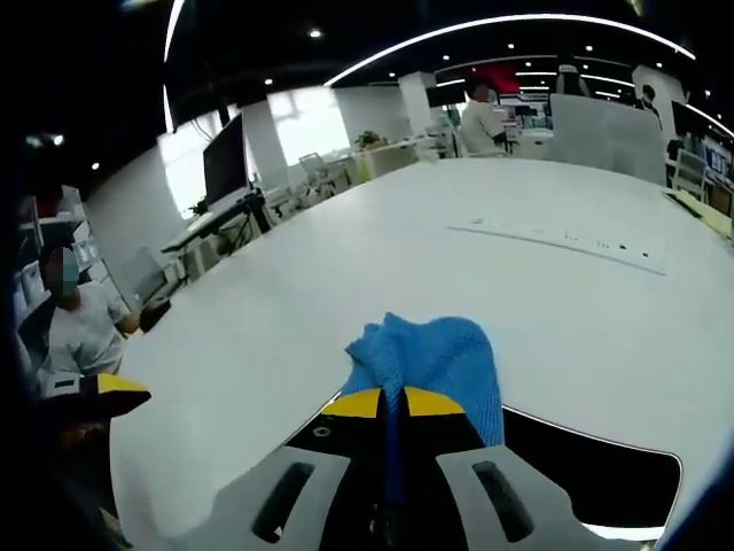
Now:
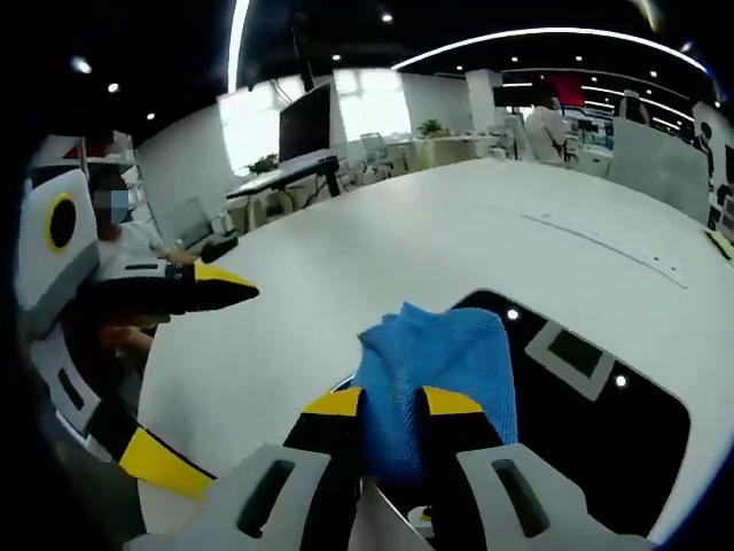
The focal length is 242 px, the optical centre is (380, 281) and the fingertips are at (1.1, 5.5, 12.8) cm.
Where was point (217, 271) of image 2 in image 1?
[116, 380]
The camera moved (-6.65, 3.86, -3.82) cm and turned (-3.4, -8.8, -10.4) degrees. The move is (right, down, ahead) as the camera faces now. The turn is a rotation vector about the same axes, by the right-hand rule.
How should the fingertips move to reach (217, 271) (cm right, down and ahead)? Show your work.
Match in image 1: (116, 380)
Lens distortion: too large to triangulate
Estimated depth ≈ 13.5 cm
Right of the camera ≈ -10.9 cm
Down from the camera ≈ -0.7 cm
Offset = (right, down, depth) − fingertips = (-10.9, -0.7, 13.5) − (1.1, 5.5, 12.8) = (-12.0, -6.2, 0.7) cm
Between the fingers? no
